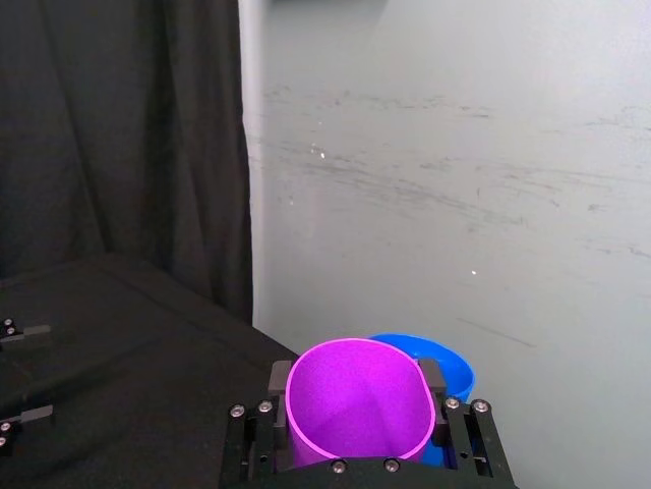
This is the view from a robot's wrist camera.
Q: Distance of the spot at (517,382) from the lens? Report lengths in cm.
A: 63.6 centimetres
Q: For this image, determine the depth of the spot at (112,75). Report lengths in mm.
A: 670 millimetres
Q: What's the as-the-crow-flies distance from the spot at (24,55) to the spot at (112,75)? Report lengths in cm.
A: 11.8 centimetres
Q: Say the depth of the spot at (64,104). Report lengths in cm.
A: 64.2 centimetres
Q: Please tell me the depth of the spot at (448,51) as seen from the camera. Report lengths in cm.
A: 56.0 centimetres
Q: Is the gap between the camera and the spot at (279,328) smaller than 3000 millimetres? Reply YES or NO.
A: YES
